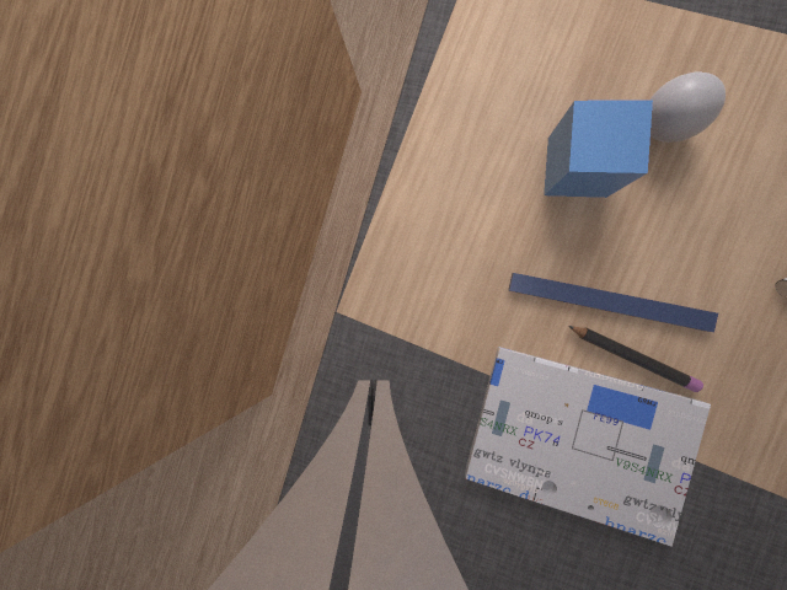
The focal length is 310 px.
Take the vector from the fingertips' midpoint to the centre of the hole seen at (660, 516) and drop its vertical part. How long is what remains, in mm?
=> Approximately 227 millimetres
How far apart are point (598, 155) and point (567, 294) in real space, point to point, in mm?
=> Approximately 100 millimetres
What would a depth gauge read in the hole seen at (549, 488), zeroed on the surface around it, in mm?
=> Approximately 6 millimetres
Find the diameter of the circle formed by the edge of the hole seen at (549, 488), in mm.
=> Approximately 11 millimetres
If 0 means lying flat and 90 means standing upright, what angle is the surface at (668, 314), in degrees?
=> Approximately 0 degrees
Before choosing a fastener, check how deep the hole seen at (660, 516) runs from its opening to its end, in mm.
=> Approximately 5 millimetres
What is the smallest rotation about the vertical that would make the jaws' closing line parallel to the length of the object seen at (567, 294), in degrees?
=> Approximately 12 degrees
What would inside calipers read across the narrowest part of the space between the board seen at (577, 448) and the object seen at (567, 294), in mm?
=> Approximately 46 millimetres
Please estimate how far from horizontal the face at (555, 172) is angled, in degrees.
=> Approximately 90 degrees
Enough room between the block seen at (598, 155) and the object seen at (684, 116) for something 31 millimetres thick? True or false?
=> False
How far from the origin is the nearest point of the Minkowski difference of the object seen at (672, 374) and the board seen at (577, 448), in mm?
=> Approximately 5 millimetres
